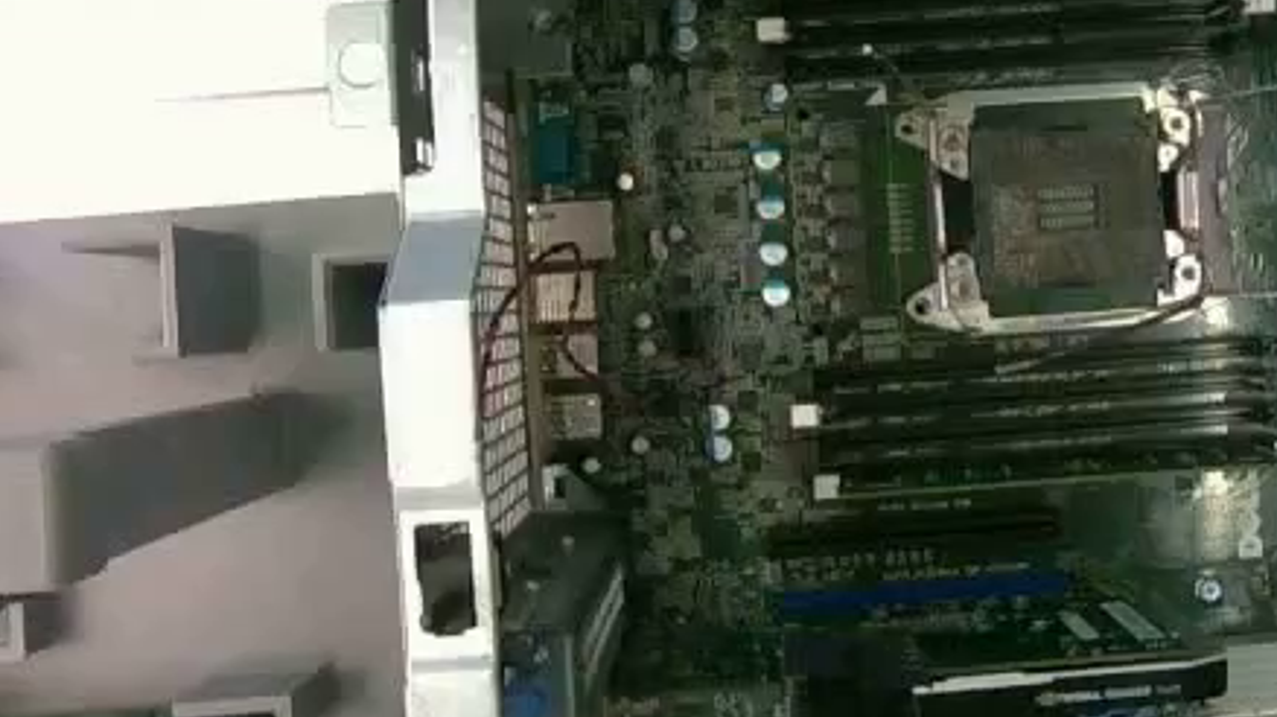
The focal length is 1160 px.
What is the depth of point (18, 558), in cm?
22.4
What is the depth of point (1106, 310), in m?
0.358
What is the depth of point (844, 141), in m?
0.356
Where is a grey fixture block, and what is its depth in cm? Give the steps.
Position in the image: (205, 266)
Opposite edges: (164, 231), (164, 357)
Span in the image = 357 - 231 = 126 px
Physical span ~ 3.6 cm
Distance = focal length * physical span / span in the image = 1160 * 3.6 / 126 = 33.1 cm
